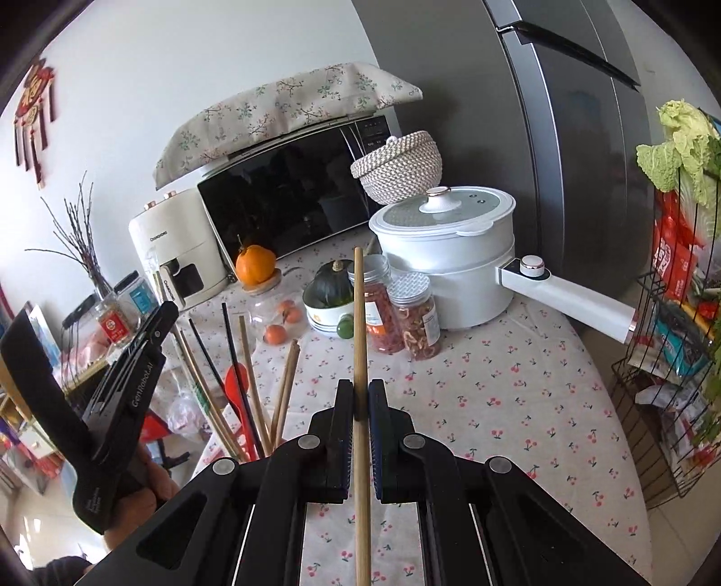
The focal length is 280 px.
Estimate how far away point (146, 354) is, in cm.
12.9
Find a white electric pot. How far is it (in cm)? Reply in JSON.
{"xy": [454, 235], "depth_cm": 31.7}
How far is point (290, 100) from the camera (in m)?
0.424
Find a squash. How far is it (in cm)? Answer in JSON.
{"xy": [253, 263], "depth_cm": 47.0}
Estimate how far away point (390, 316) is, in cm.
40.2
